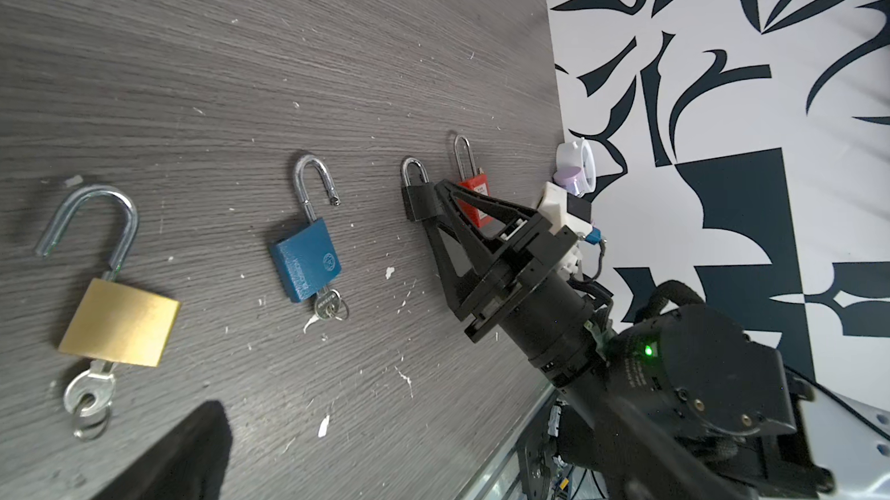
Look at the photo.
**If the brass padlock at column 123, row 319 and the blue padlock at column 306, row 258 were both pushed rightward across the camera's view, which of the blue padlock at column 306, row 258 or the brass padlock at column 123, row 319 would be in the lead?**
The blue padlock

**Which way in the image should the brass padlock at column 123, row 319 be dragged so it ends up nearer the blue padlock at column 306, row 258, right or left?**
Right

